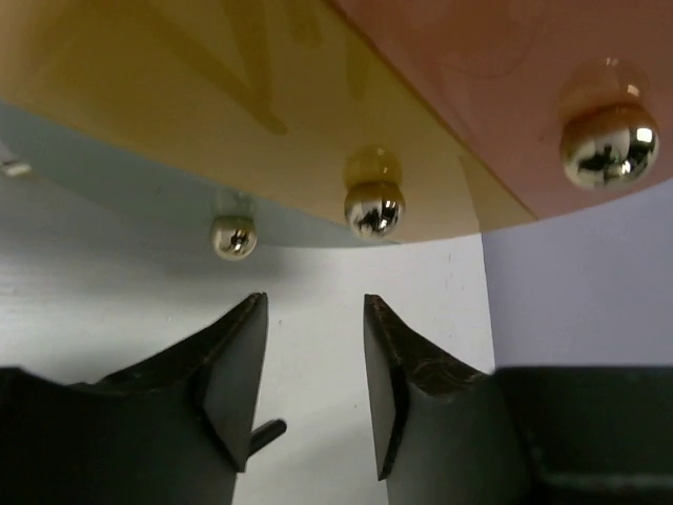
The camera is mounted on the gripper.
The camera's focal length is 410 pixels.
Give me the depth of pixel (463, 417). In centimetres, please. Pixel (463, 417) sits about 4.5 centimetres away.
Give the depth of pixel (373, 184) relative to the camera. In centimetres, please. The camera is 14.3 centimetres from pixel (373, 184).
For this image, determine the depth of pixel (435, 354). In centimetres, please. Pixel (435, 354) sits about 9.0 centimetres away.
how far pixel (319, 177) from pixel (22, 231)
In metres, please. They're about 0.137 metres apart.
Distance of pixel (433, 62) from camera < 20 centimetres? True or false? true
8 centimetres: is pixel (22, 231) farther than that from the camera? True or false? true
